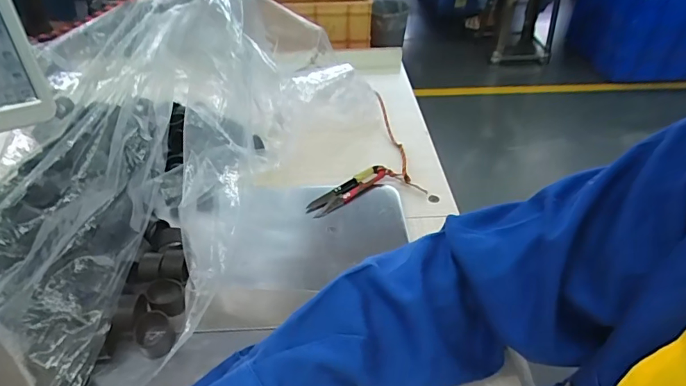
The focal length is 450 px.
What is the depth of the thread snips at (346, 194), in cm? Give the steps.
Opposite edges: (306, 213), (384, 166)
Physical size ≈ 10.1 cm
Size in pixels = √((384 − 306)² + (213 − 166)²) = 91 px
Distance from the camera = focal length × physical size / size in pixels = 450 × 10.1 / 91 = 49.9 cm
